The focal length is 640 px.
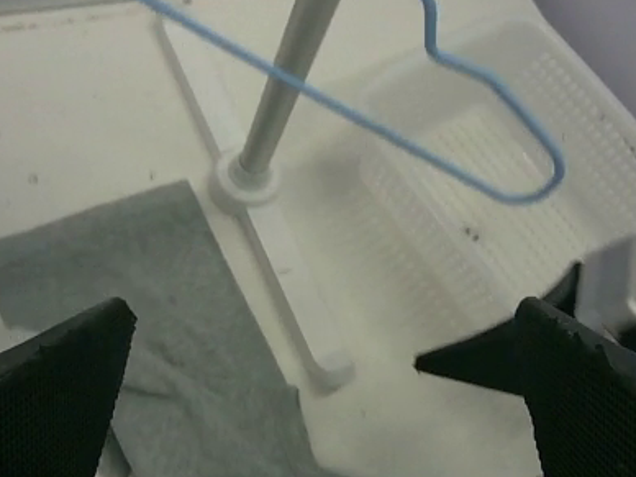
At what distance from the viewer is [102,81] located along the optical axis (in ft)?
1.842

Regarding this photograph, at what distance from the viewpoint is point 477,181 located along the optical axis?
0.621m

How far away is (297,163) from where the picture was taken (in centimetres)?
58.7

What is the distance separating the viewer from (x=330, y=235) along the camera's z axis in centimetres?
56.7

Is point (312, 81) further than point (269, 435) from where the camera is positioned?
Yes

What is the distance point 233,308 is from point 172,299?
4.7 centimetres

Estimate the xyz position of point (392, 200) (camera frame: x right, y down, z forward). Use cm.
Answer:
(6.5, -3.3, 55.6)

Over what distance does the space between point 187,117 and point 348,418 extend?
29.4 cm

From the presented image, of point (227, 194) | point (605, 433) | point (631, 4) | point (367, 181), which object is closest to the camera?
point (605, 433)

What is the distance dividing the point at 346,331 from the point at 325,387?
5.1cm

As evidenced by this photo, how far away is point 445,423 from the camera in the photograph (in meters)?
0.525

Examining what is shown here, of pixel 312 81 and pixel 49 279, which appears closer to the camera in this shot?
pixel 49 279

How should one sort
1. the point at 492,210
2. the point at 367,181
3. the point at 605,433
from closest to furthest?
the point at 605,433 < the point at 367,181 < the point at 492,210

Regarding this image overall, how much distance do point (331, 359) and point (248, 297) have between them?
0.278 feet

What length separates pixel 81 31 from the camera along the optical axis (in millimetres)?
576

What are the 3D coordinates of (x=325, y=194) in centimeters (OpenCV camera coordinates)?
(0.7, -4.0, 58.3)

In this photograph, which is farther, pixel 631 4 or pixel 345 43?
pixel 631 4

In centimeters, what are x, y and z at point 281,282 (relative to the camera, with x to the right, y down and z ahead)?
(-2.9, 3.5, 51.4)

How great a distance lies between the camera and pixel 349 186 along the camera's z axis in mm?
594

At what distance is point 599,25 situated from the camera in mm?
791

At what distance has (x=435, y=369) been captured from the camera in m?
0.376

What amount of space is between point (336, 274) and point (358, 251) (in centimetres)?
3.2

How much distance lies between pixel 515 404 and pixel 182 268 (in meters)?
0.308
